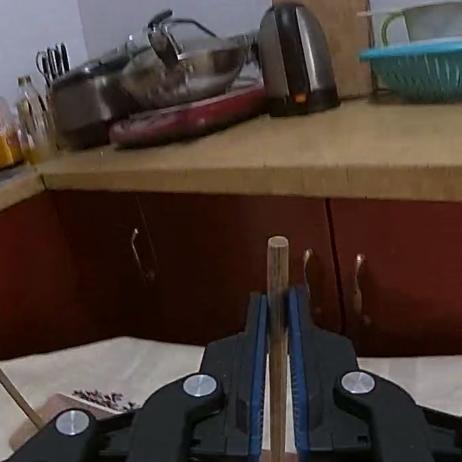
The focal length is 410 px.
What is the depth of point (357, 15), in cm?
86.1
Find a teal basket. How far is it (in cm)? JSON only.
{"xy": [436, 67], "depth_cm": 61.9}
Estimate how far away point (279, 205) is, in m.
0.52
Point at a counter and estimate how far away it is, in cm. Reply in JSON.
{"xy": [373, 159], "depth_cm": 43.2}
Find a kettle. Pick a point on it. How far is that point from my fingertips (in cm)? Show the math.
Where the fingertips would meet: at (279, 315), depth ≈ 12.9 cm
Kettle: at (295, 61), depth ≈ 74.1 cm
Ahead = object depth - fingertip depth = 74.1 - 12.9 = 61.2 cm
Right of the fingertips ≈ 3.4 cm
Down from the fingertips ≈ -29.9 cm
Distance = √(ahead² + right² + down²) = √(61.2² + 3.4² + (-29.9)²) = 68.2 cm
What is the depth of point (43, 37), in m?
1.34
